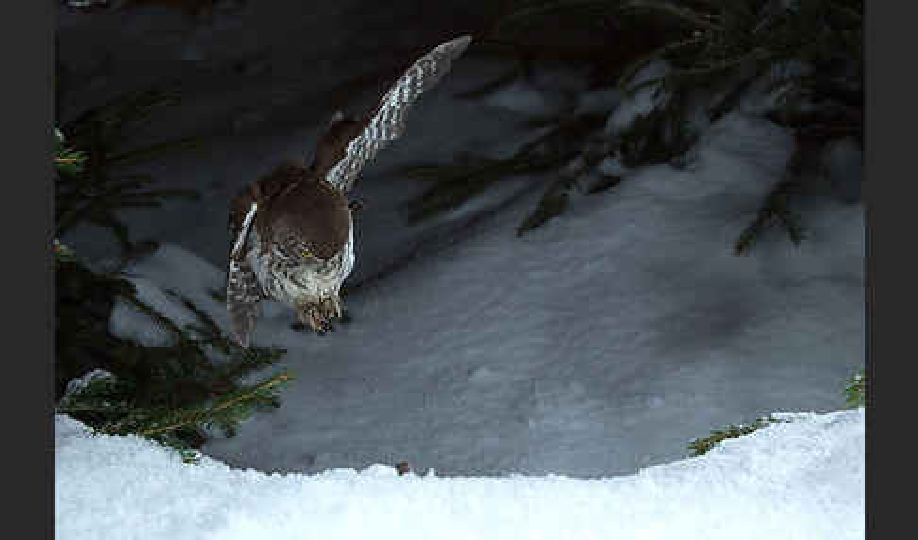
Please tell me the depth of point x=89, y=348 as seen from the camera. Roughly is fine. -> I'd say 1.6m.
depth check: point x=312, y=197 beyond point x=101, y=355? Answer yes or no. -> no
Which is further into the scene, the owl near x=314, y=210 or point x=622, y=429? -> Point x=622, y=429.
